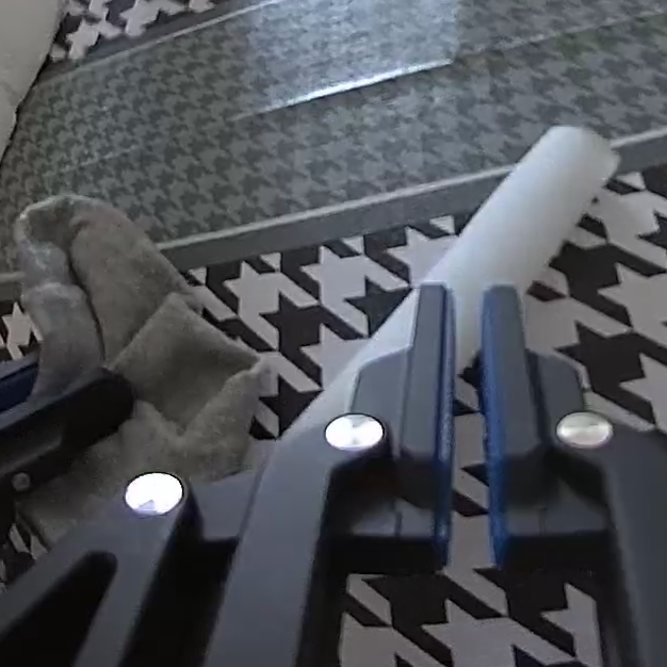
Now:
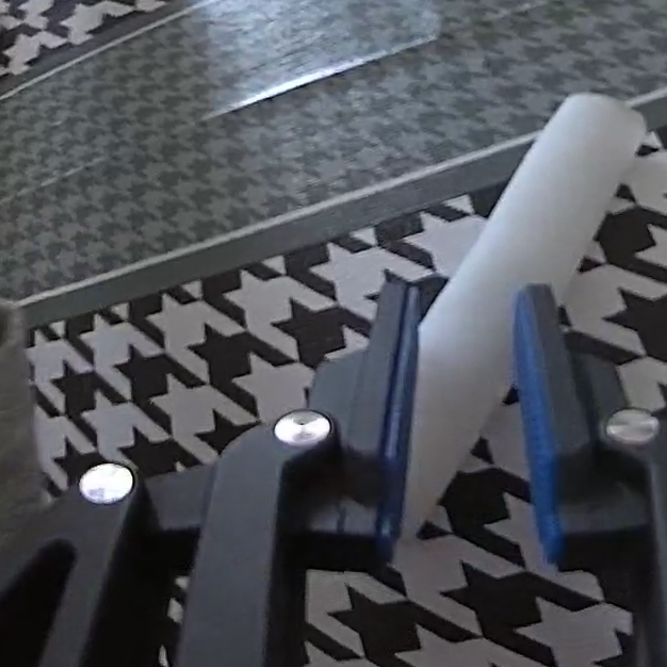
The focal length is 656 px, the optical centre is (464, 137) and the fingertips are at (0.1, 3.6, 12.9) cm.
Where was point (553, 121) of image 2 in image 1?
[533, 151]
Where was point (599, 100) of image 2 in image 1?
[579, 134]
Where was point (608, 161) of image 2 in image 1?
[576, 194]
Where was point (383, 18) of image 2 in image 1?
[405, 38]
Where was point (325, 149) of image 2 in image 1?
[333, 159]
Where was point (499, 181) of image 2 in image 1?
[477, 205]
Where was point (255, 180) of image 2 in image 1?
[267, 181]
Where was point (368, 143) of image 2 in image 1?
[371, 157]
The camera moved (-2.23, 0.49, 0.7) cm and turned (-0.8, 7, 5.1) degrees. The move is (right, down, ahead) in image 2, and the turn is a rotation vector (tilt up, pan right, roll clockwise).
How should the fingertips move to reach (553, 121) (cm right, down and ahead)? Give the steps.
Match in image 1: (533, 151)
Lens distortion: small
Corrected for the turn = (533, 151) rotated by (0.8, -7, -5.1) degrees = (453, 139)
Shift in x = 453 − 553 = -100 px
Pixels from centre = 453 − 464 = -11 px
Depth = (focal length × move right − pixels from centre × move ahead) / shift = (656 × (-2.23) − (-11) × 0.7) / (-100) = (-1462.88 − (-7.7)) / (-100) = -1455.18 / (-100) = 14.6 cm
Right of the camera = (x − centre x) × depth / focal length = (553 − 464) × 14.6 / 656 = 2.0 cm
Down from the camera = (y − centre y) × depth / focal length = (121 − 137) × 14.6 / 656 = -0.4 cm
Offset = (right, down, depth) − fingertips = (2.0, -0.4, 14.6) − (0.1, 3.6, 12.9) = (1.9, -4.0, 1.7) cm
Would closing now pinch that exact spot? no
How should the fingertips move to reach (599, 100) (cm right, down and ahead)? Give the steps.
Match in image 1: (579, 134)
Lens distortion: small
Corrected for the turn = (579, 134) rotated by (0.8, -7, -5.1) degrees = (497, 118)
Shift in x = 497 − 599 = -102 px
Pixels from centre = 497 − 464 = 33 px
Depth = (focal length × move right − pixels from centre × move ahead) / shift = (656 × (-2.23) − 33 × 0.7) / (-102) = (-1462.88 − 23.1) / (-102) = -1485.98 / (-102) = 14.6 cm
Right of the camera = (x − centre x) × depth / focal length = (599 − 464) × 14.6 / 656 = 3.0 cm
Down from the camera = (y − centre y) × depth / focal length = (100 − 137) × 14.6 / 656 = -0.8 cm
Offset = (right, down, depth) − fingertips = (3.0, -0.8, 14.6) − (0.1, 3.6, 12.9) = (2.9, -4.4, 1.7) cm
Would closing now pinch that exact spot? no
